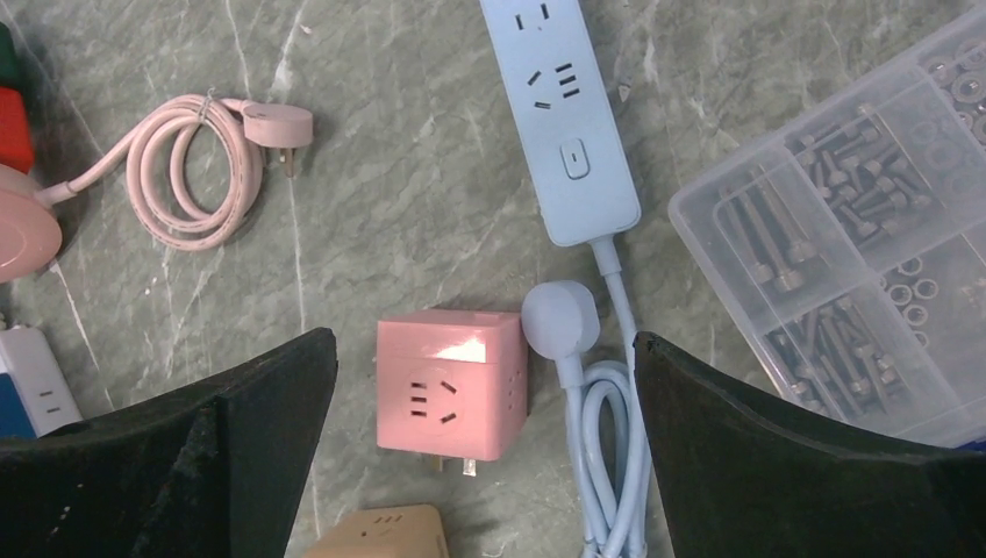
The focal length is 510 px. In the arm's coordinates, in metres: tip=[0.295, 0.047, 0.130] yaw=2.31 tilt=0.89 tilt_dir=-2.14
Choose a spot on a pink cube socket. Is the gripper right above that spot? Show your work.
Pink cube socket: pixel (451, 378)
Spot straight below the gripper: (547, 314)
Error right in the image ≈ -0.037 m
Error up in the image ≈ -0.027 m
Image right, in the arm's axes = (cos(yaw), sin(yaw)) = (cos(2.31), sin(2.31)) = (-0.674, 0.739)
Image up, in the arm's axes = (-sin(yaw), cos(yaw)) = (-0.739, -0.674)
Move = error right × image right + error up × image up = -0.037 × (-0.674, 0.739) + (-0.027) × (-0.739, -0.674) = (0.045, -0.009) m
Target = tip + move = (0.295, 0.047) + (0.045, -0.009) = (0.340, 0.038) m
Length of the move = √(0.045² + (-0.009)²) = 0.046 m
Lined up (within 0.02 m)? 0.046 ≥ 0.02, so no
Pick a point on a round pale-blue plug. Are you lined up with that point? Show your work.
Round pale-blue plug: pixel (559, 320)
Spot straight below the gripper: (547, 314)
Error right in the image ≈ 0.006 m
Error up in the image ≈ -0.003 m
Image right, in the arm's axes = (cos(yaw), sin(yaw)) = (cos(2.31), sin(2.31)) = (-0.674, 0.739)
Image up, in the arm's axes = (-sin(yaw), cos(yaw)) = (-0.739, -0.674)
Move = error right × image right + error up × image up = 0.006 × (-0.674, 0.739) + (-0.003) × (-0.739, -0.674) = (-0.002, 0.006) m
Target = tip + move = (0.295, 0.047) + (-0.002, 0.006) = (0.293, 0.053) m
Length of the move = √((-0.002)² + 0.006²) = 0.006 m
Lined up (within 0.02 m)? 0.006 < 0.02, so yes
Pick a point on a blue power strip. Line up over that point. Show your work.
Blue power strip: pixel (558, 106)
Spot straight below the gripper: (547, 314)
Error right in the image ≈ 0.003 m
Error up in the image ≈ 0.096 m
Image right, in the arm's axes = (cos(yaw), sin(yaw)) = (cos(2.31), sin(2.31)) = (-0.674, 0.739)
Image up, in the arm's axes = (-sin(yaw), cos(yaw)) = (-0.739, -0.674)
Move = error right × image right + error up × image up = 0.003 × (-0.674, 0.739) + 0.096 × (-0.739, -0.674) = (-0.073, -0.062) m
Target = tip + move = (0.295, 0.047) + (-0.073, -0.062) = (0.222, -0.015) m
Length of the move = √((-0.073)² + (-0.062)²) = 0.096 m
Lined up before moving (within 0.02 m)? 0.096 ≥ 0.02, so no
